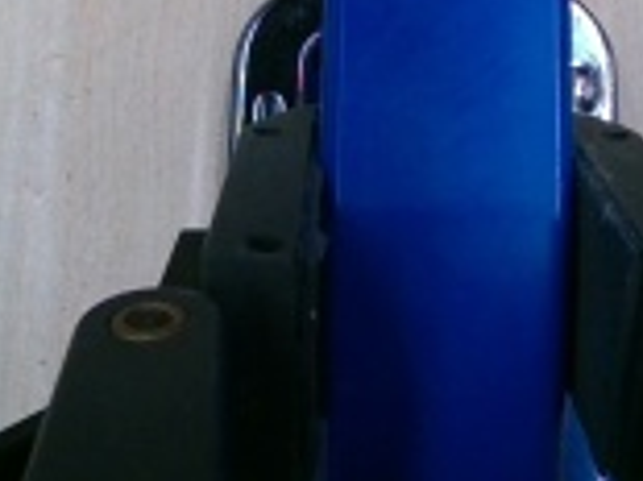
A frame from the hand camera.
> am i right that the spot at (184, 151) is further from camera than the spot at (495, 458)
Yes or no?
yes
